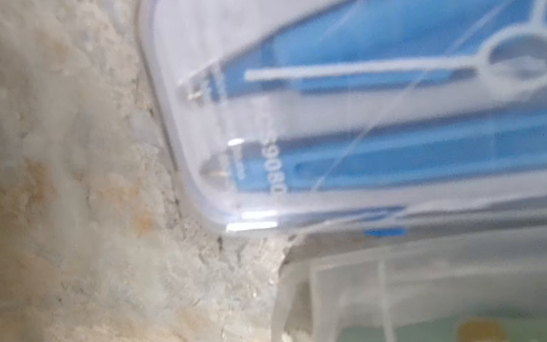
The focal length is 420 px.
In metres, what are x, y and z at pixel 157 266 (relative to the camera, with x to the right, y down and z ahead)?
(-0.032, 0.024, 0.116)

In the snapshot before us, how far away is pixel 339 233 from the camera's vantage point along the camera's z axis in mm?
94

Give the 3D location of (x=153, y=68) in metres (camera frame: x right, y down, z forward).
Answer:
(-0.026, -0.021, 0.090)

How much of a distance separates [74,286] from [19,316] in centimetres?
3.1

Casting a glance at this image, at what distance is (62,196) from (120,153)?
26 mm

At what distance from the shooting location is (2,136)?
0.116 metres

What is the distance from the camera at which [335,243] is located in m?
0.096

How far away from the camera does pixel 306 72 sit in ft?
0.263

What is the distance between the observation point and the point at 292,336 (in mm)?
110

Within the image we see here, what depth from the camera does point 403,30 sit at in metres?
0.074

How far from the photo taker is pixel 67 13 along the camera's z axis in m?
0.096

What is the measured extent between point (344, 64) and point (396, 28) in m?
0.011

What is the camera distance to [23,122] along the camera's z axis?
0.112 metres

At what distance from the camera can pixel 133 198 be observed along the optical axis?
0.361 feet

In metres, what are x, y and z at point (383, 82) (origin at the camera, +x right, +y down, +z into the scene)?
(0.020, -0.015, 0.077)
